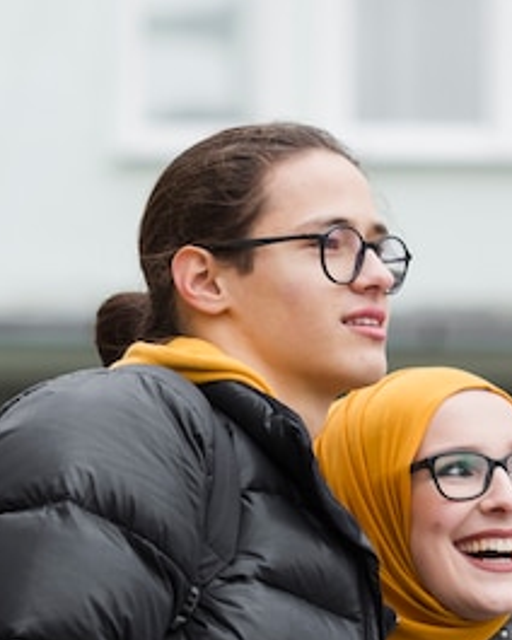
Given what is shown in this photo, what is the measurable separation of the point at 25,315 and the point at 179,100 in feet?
8.51

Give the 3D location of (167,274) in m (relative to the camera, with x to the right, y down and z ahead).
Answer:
(-0.11, -0.06, 7.03)

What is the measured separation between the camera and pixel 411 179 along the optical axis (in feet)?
73.5

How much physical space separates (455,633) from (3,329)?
13510mm

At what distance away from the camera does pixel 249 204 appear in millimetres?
6916

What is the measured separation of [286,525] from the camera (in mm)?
6422

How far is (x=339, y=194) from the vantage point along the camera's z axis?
22.8 ft

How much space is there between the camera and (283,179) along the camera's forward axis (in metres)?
6.94

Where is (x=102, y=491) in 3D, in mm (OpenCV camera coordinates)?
(-165, 184, 5972)

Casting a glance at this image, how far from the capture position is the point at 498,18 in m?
23.4

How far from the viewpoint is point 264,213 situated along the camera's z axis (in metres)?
6.90

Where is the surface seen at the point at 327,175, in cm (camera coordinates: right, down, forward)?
(9, -18, 699)

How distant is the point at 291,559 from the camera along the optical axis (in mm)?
6351

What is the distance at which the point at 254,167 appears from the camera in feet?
22.8

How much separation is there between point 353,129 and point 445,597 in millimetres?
16019

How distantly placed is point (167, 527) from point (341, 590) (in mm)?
455

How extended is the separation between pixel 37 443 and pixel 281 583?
0.43 m

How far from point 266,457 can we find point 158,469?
43cm
